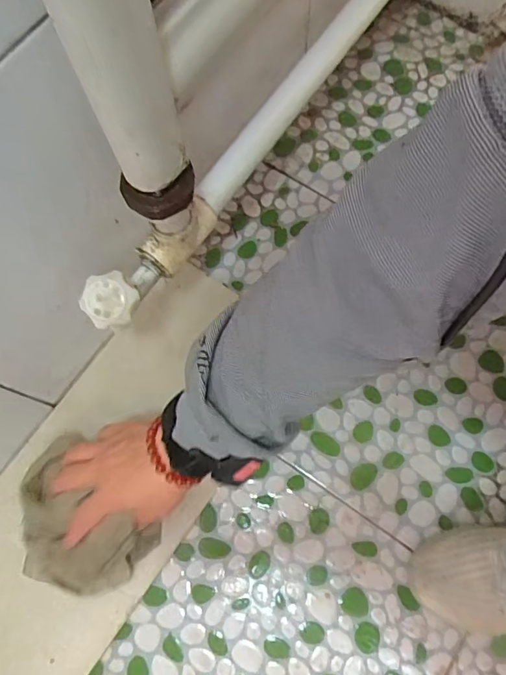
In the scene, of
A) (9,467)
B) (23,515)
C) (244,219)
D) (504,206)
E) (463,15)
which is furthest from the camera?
(463,15)

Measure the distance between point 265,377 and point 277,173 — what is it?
0.42 meters

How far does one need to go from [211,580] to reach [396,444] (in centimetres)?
24.3

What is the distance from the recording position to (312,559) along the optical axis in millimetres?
512

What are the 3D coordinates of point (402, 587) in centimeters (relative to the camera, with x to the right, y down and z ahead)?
(15.3, 25.6, 50.3)

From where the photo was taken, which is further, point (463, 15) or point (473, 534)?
point (463, 15)

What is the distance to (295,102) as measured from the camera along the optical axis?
484 millimetres

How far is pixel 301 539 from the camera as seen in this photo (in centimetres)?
51.5

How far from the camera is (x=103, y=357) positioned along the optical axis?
1.837ft

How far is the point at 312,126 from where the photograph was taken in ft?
2.15

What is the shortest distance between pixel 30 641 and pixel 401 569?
38.0 cm

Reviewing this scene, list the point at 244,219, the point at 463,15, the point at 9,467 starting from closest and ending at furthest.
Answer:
1. the point at 9,467
2. the point at 244,219
3. the point at 463,15

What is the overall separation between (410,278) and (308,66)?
14.30 inches

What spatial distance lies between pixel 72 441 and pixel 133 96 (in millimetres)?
361

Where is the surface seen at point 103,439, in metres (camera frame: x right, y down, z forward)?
(-0.136, 0.093, 0.448)

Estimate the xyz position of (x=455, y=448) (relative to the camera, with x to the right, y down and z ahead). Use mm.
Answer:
(221, 121, 537)

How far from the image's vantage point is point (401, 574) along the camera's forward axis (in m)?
0.50

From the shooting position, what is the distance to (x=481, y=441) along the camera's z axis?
0.54m

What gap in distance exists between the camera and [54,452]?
0.50m

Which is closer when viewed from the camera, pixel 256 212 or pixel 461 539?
pixel 461 539

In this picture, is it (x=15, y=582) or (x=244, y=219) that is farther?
(x=244, y=219)

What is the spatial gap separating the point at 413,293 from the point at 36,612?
0.50m

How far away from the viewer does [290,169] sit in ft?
2.10
